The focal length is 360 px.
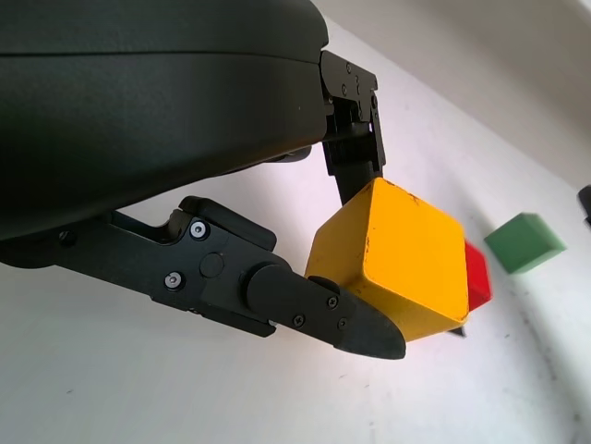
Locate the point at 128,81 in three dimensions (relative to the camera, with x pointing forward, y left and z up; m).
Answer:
(0.051, 0.023, 0.019)

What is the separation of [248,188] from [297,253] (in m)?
0.052

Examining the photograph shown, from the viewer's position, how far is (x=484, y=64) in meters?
0.583

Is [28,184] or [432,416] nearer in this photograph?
[28,184]

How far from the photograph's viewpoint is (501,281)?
0.351 metres

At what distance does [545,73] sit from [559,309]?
1.349 feet

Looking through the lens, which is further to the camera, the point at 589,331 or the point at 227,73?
the point at 589,331

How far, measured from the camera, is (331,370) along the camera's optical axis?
0.179m

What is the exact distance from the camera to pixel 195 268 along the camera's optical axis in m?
0.082

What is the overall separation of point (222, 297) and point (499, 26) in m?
0.620

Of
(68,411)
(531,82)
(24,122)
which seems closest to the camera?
(24,122)

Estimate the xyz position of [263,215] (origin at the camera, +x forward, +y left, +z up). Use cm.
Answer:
(22.1, 1.9, 0.2)

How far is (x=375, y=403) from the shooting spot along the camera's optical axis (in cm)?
18.0

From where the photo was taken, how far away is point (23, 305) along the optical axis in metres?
0.128

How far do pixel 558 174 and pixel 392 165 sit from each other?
24.29 inches

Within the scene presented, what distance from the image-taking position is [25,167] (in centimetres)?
4.5

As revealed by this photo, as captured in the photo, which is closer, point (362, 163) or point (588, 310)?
point (362, 163)

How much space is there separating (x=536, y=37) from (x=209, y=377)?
0.653 metres

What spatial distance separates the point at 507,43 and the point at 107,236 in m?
0.657

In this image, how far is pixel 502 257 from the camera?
37.7 cm

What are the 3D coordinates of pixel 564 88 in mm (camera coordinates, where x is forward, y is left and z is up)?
(608, -457, 220)

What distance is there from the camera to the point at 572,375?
0.316m

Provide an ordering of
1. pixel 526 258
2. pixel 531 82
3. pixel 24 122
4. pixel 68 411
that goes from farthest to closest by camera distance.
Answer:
pixel 531 82 > pixel 526 258 > pixel 68 411 > pixel 24 122
